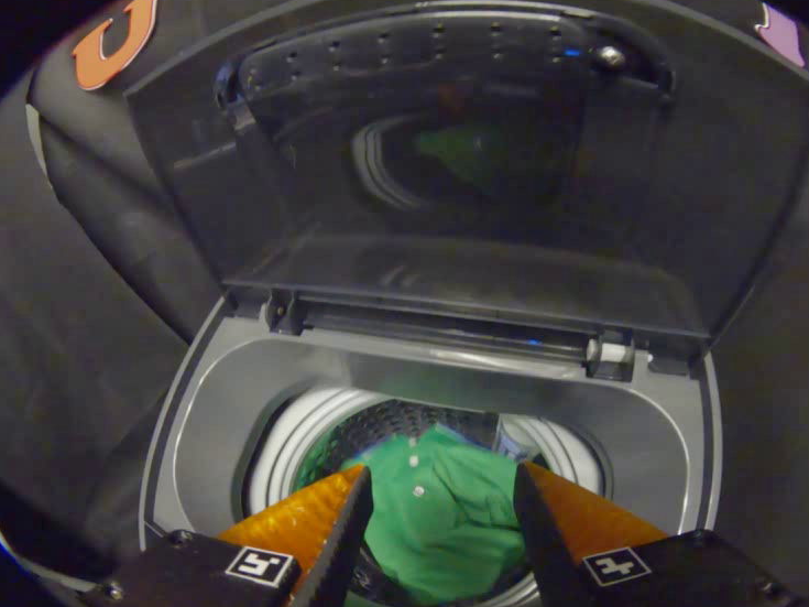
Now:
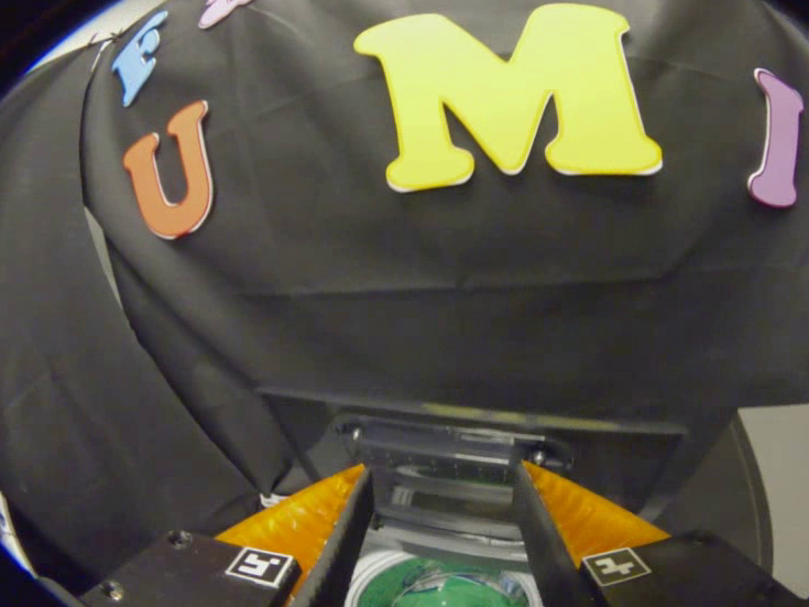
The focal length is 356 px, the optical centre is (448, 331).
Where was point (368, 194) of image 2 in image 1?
out of view
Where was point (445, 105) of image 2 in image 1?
out of view
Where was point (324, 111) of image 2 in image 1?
out of view
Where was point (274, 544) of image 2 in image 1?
on the gripper
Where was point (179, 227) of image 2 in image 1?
[110, 72]
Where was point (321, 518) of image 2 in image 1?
on the gripper
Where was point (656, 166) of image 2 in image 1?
out of view
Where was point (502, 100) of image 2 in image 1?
out of view
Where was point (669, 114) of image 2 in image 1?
out of view
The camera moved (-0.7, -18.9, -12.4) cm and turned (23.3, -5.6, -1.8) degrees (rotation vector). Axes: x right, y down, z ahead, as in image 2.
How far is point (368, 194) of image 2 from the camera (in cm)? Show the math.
Same point in image 1: out of view, so can't triangulate
Depth by eye: about 45.7 cm
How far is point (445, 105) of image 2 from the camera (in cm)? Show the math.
Same point in image 1: out of view, so can't triangulate
Depth by eye: about 36.3 cm
